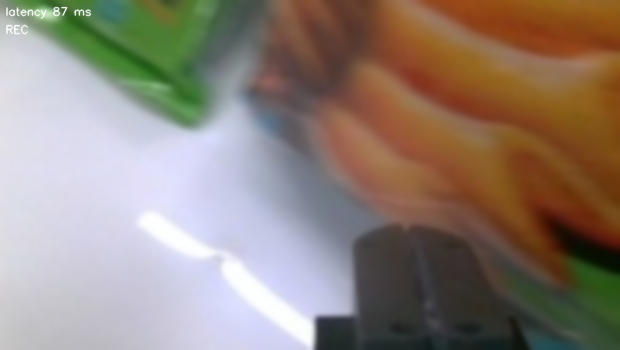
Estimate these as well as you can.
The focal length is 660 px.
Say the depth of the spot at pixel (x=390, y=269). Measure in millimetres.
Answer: 91 mm
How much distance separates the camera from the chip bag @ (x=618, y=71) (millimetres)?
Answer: 74 mm
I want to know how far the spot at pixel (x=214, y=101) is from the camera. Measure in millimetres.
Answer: 198 mm
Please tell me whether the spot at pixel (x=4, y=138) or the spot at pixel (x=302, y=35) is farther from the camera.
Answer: the spot at pixel (x=4, y=138)
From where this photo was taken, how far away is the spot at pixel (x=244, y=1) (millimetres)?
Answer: 201 mm
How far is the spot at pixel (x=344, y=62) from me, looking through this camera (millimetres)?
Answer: 110 mm
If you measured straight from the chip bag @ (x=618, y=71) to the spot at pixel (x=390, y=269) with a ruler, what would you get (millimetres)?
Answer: 38 mm
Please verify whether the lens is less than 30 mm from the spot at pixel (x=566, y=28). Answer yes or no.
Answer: no
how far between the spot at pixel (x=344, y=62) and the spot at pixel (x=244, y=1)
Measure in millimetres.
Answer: 99 mm
